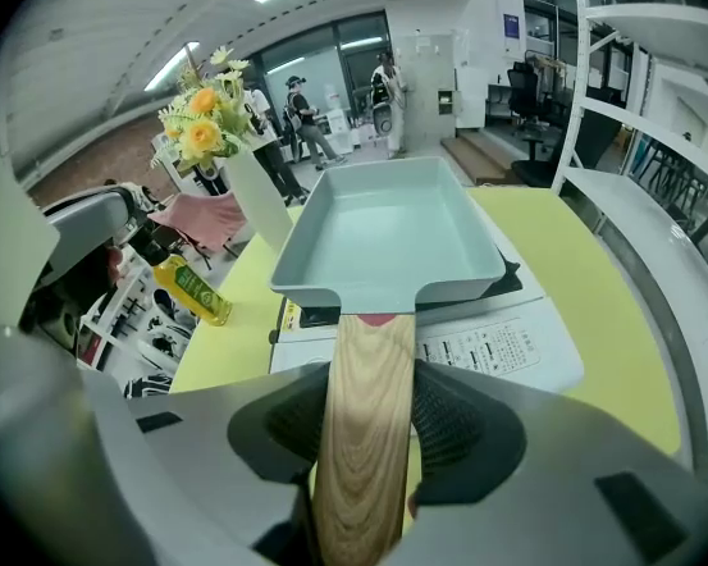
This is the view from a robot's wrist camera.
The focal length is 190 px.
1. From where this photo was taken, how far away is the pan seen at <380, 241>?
Approximately 160 mm
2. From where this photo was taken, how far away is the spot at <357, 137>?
Approximately 3123 mm
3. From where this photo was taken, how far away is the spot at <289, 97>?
Approximately 1934 mm
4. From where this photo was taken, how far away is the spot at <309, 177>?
Approximately 2832 mm
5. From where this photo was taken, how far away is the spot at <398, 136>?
Approximately 2311 mm
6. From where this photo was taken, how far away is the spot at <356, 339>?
Approximately 97 mm
